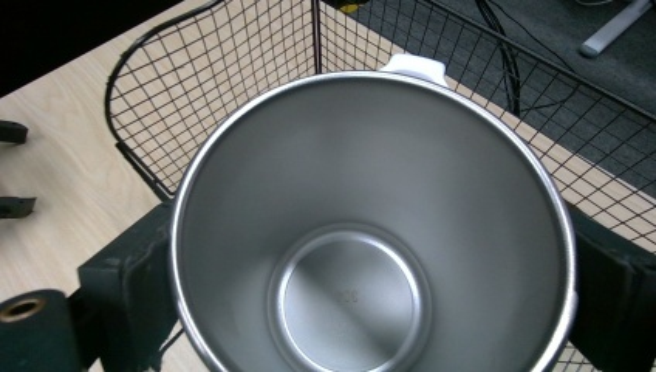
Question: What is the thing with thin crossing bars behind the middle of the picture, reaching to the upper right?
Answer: It is a black wire mesh basket.

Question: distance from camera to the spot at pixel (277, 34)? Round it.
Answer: 45 cm

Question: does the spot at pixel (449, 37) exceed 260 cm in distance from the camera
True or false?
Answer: false

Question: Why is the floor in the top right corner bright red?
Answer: The floor there isn't red; it is dark grey.

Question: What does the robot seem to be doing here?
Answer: It seems to be holding a container between its gripper fingers, near a wire basket.

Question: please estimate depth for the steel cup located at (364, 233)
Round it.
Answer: 10 cm

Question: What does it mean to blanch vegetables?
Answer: Boil briefly, then cool in ice water

